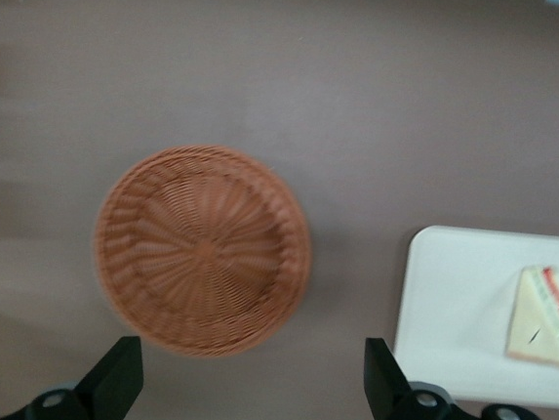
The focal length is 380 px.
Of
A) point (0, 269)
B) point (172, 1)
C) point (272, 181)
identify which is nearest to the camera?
point (272, 181)

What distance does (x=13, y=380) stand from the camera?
0.59 m

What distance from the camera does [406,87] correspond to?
1.754 ft

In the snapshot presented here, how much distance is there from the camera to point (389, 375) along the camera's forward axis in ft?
0.38

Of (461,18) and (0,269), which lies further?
(0,269)

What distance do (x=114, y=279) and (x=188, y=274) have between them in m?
0.10

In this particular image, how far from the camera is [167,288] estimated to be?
0.56 metres

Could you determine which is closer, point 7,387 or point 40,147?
point 40,147

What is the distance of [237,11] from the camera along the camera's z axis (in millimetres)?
527

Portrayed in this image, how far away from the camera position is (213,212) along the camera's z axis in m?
0.55

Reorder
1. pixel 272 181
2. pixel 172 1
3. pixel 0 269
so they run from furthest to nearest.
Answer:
pixel 0 269 > pixel 172 1 > pixel 272 181

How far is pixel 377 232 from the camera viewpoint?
0.56 metres

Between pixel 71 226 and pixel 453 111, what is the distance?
22.90 inches

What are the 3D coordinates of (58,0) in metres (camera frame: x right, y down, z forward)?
(-0.304, -0.287, 0.530)

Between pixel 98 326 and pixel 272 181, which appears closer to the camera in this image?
pixel 272 181

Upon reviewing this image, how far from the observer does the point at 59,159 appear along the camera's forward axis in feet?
1.82

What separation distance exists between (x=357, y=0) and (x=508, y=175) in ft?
1.08

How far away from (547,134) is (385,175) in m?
0.24

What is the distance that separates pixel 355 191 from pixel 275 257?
0.15 metres

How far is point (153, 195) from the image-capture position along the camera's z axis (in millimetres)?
541

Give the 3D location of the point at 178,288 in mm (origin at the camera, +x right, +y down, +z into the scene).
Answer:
(-150, 117, 559)

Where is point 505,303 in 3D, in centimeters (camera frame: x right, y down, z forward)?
(34.6, 14.2, 56.6)

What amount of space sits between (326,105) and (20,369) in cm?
62.4
